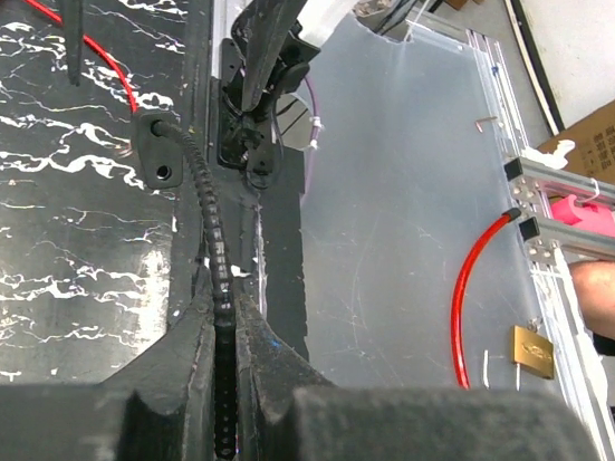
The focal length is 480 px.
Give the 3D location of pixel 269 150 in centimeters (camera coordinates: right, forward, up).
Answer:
(-4.9, 60.0, 9.9)

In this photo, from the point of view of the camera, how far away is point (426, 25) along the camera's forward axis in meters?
0.915

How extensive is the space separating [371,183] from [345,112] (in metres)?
0.116

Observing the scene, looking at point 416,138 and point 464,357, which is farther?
point 416,138

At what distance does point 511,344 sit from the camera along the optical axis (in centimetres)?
68.0

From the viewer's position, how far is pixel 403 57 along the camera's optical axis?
0.838 metres

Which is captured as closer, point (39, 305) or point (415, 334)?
point (39, 305)

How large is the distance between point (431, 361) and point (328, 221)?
20.6cm

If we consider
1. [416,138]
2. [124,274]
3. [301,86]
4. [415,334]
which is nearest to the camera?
[124,274]

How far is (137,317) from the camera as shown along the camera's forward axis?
440 millimetres

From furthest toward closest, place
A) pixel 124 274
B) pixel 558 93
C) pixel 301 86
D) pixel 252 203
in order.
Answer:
pixel 558 93 → pixel 301 86 → pixel 252 203 → pixel 124 274

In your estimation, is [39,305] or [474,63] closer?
[39,305]

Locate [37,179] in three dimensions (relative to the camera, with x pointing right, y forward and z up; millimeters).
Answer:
(-266, 443, 51)

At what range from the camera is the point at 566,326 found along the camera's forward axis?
29.59 inches

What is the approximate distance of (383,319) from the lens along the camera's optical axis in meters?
0.589

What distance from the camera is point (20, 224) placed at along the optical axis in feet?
1.370

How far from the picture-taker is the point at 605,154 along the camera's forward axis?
6.934ft

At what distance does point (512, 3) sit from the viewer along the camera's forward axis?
2973 millimetres

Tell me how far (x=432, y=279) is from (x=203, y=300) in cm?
56.3

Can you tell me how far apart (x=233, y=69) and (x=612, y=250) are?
0.669 m

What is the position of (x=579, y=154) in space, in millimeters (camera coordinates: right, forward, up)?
(1127, 2219, 316)

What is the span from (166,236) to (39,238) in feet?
0.410

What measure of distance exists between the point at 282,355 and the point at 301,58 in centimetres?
47.8
